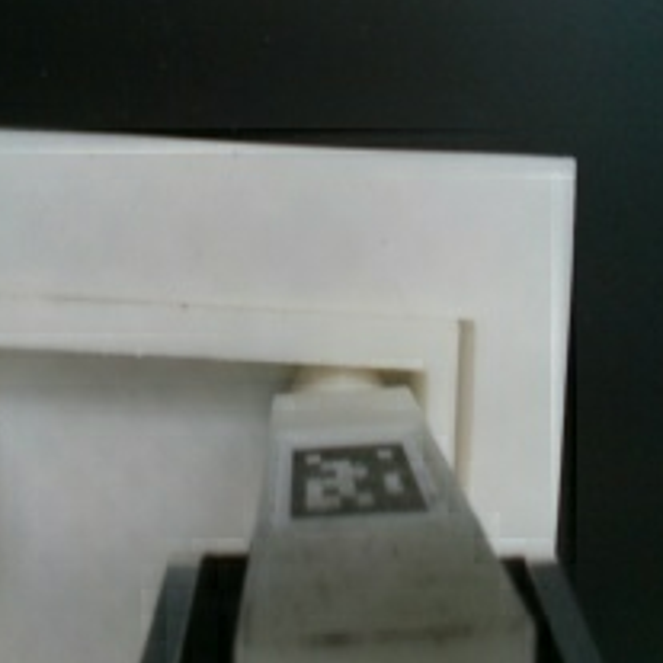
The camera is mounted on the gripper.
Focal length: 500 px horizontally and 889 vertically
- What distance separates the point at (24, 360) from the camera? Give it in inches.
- Around 5.4 inches.
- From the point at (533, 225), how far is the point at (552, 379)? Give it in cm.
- About 2.0 centimeters apart.
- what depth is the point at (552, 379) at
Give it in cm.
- 11.2 centimeters from the camera.
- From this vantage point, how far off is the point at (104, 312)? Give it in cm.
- The point at (104, 312) sits about 11.1 centimeters away.
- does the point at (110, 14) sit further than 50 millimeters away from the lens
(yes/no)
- Yes.
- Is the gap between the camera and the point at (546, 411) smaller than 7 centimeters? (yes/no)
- No.
